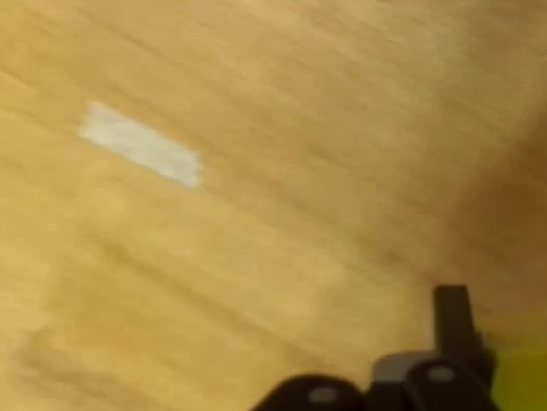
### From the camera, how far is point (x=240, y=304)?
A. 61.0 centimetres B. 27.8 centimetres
B. 27.8 centimetres

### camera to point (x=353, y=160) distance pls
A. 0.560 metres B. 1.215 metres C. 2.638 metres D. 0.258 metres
D. 0.258 metres

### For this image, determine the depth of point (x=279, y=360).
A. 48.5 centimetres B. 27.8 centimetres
B. 27.8 centimetres

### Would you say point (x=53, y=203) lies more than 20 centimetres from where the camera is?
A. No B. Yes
B. Yes

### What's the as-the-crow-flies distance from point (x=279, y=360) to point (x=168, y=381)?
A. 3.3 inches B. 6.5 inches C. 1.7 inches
C. 1.7 inches

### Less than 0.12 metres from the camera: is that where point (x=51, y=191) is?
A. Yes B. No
B. No

